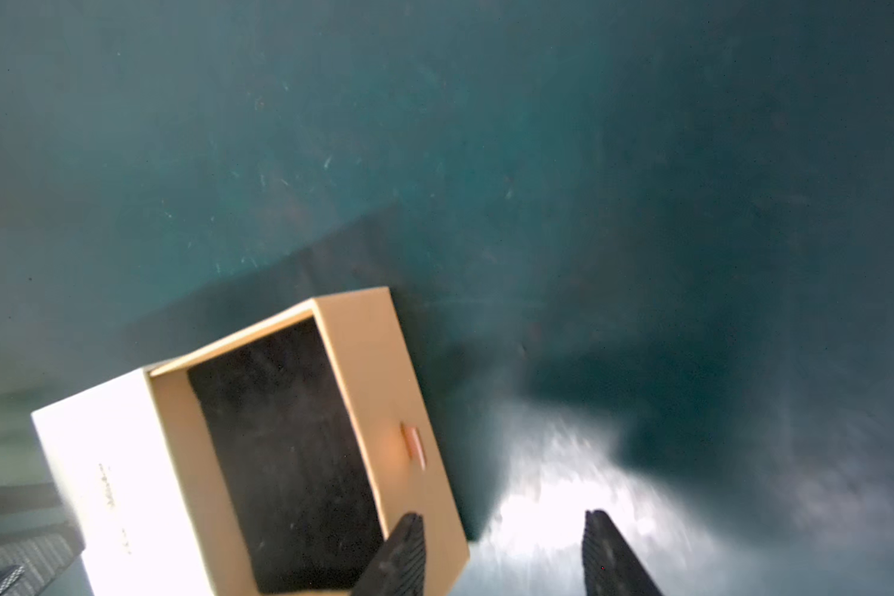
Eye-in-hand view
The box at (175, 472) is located 11.3 cm from the end effector's fingertips.
